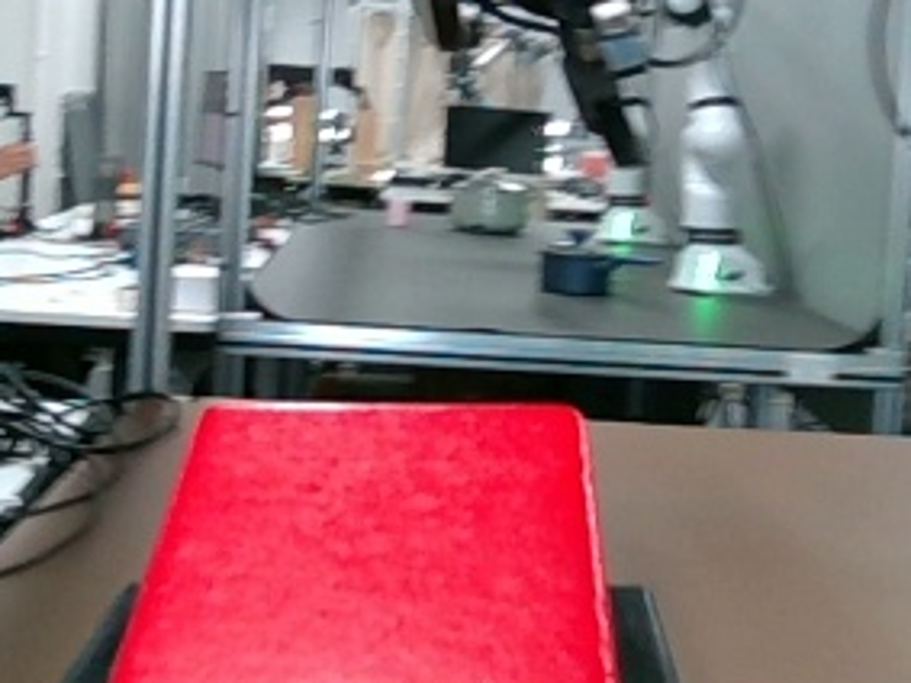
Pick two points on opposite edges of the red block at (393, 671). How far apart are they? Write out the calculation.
Physical span: about 5.0 cm
Edges: (114, 671), (616, 671)
Span in pixels = 616 - 114 = 502 px
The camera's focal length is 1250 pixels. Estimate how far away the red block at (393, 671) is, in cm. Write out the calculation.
Depth = focal length * physical span / span in pixels = 1250 * 5.0 / 502 = 12.5 cm
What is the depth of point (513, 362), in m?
2.20
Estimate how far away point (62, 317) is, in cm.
218.6
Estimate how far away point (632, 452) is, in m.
1.46
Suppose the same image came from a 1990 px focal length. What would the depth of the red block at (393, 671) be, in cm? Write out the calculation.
Depth = focal length * physical span / span in pixels = 1990 * 5.0 / 502 = 19.8 cm
